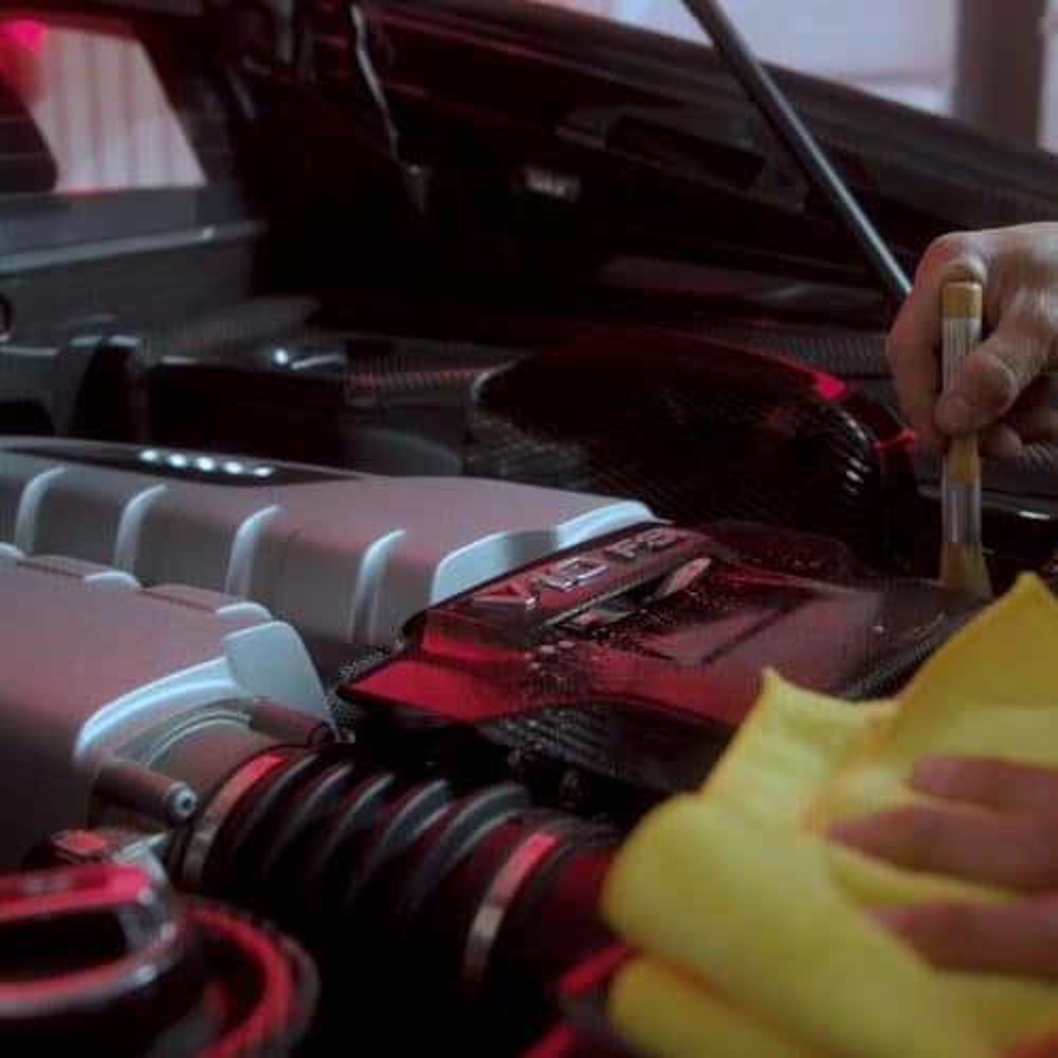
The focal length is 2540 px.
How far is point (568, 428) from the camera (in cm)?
155.0
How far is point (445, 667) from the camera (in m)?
1.130
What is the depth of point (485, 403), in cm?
157.9
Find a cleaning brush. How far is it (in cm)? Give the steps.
Location: (961, 455)
Endpoints: (961, 282), (965, 591)
Span in pixels = √((965 − 961)² + (591 − 282)²) = 309 px
Physical span ≈ 15.5 cm
Depth = focal length × physical span ÷ span in pixels = 2540 × 15.5 ÷ 309 = 127.4 cm
